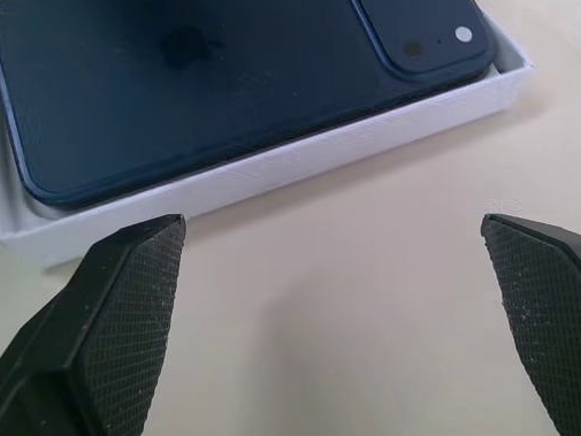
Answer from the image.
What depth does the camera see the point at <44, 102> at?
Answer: From the viewpoint of this photo, the point at <44, 102> is 14.1 centimetres away.
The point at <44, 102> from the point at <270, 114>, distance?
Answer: Measured in 3D, the distance from the point at <44, 102> to the point at <270, 114> is 7.1 centimetres.
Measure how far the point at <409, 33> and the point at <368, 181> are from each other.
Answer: The straight-line distance between the point at <409, 33> and the point at <368, 181> is 5.4 centimetres.
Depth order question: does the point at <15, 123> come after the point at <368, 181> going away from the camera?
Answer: No
